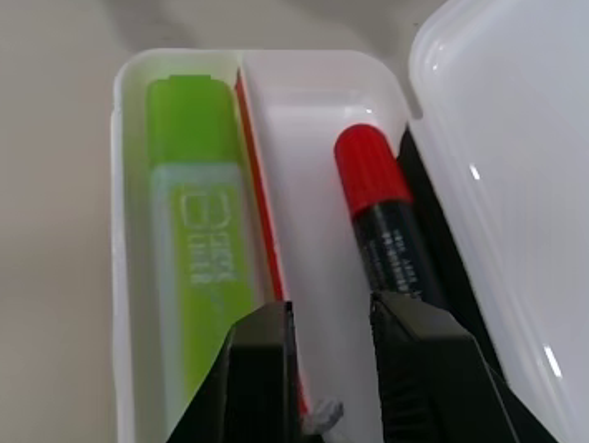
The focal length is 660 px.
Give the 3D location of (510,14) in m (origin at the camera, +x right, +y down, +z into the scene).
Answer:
(0.058, -0.056, 0.180)

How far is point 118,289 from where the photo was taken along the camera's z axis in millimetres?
158

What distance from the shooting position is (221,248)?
15.5 centimetres

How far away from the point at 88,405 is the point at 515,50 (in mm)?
141

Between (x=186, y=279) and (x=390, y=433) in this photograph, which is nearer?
(x=390, y=433)

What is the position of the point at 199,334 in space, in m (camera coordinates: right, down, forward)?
(-0.021, 0.025, 0.141)

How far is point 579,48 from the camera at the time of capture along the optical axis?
6.34 inches

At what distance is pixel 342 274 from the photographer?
0.181 m

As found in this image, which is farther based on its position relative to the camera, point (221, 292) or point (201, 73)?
point (201, 73)

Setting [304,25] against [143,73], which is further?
[304,25]

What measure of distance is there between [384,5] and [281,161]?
10.0 centimetres

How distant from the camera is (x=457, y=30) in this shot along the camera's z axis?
0.624 feet

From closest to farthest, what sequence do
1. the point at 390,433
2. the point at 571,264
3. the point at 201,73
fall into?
the point at 390,433, the point at 571,264, the point at 201,73

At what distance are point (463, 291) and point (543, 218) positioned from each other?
0.084 ft

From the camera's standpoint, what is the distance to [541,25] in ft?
0.564

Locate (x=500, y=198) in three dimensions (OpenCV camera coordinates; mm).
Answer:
(52, -6, 168)

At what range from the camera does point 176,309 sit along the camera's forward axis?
145 mm

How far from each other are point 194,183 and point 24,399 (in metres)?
0.066

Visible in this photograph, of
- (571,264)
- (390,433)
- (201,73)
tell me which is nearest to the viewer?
(390,433)

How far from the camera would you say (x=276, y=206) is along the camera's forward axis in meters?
0.190

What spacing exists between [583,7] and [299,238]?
0.303ft

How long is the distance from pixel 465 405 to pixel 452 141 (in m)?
0.127

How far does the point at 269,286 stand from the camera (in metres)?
0.156
